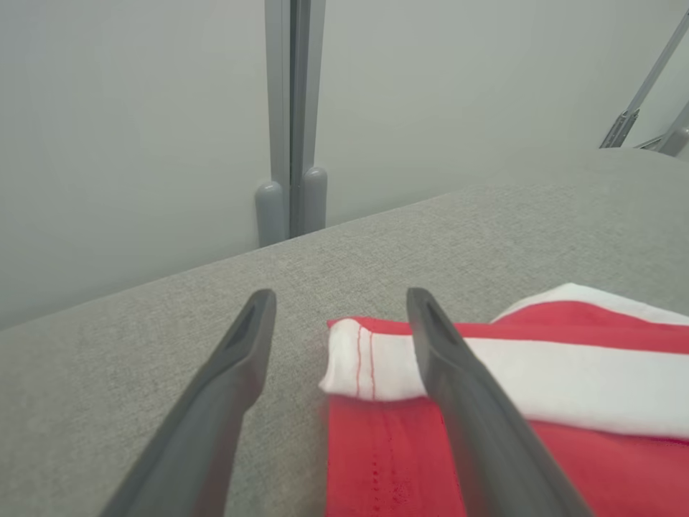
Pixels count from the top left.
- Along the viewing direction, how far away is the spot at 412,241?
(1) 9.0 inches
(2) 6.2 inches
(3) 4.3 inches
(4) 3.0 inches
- 1
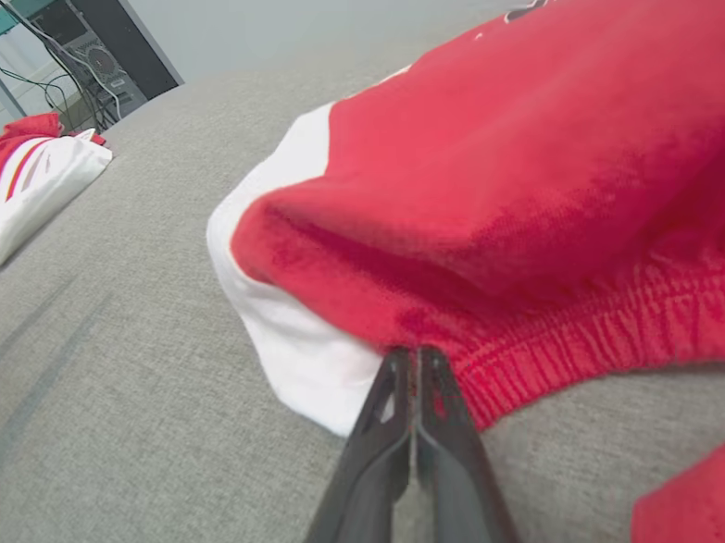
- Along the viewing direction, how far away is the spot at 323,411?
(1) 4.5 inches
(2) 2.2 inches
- 1
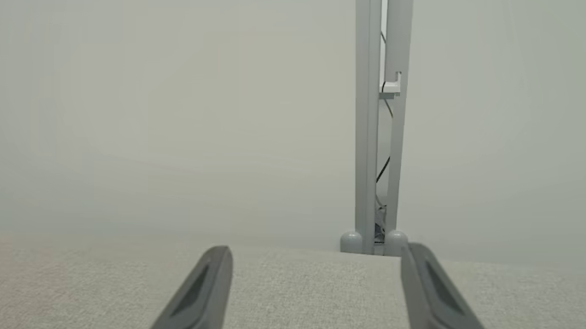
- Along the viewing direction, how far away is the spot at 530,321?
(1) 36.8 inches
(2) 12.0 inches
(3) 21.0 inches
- 2
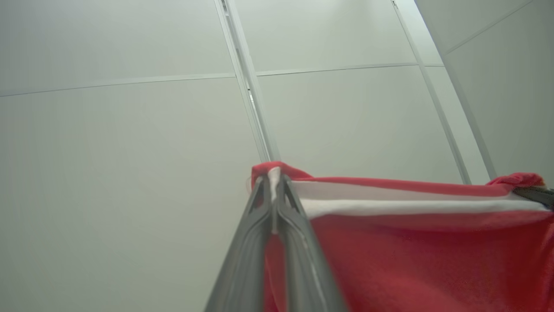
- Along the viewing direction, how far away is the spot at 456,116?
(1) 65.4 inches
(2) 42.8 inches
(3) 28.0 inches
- 2
